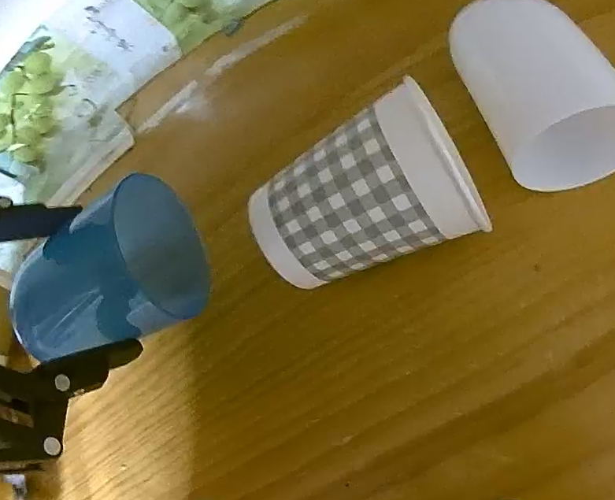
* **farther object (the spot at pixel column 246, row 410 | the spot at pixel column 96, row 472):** The spot at pixel column 96, row 472.
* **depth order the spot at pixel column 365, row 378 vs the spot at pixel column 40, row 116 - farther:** The spot at pixel column 40, row 116.
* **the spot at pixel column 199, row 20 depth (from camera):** 386 mm.
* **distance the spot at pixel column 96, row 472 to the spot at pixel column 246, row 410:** 126 mm.
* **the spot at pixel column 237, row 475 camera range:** 220 mm.
